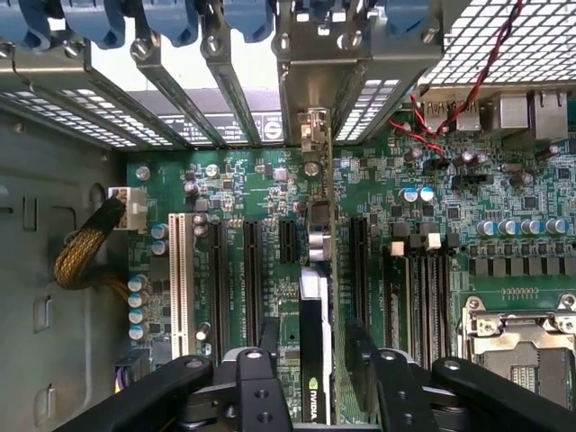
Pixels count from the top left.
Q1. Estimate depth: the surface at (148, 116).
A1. Maybe 14.9 cm.

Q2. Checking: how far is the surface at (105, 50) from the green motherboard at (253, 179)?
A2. approx 11.5 cm

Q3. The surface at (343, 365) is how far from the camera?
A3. Somewhere near 20.7 cm.

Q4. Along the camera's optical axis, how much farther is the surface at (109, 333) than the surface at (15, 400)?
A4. By about 6.3 cm.

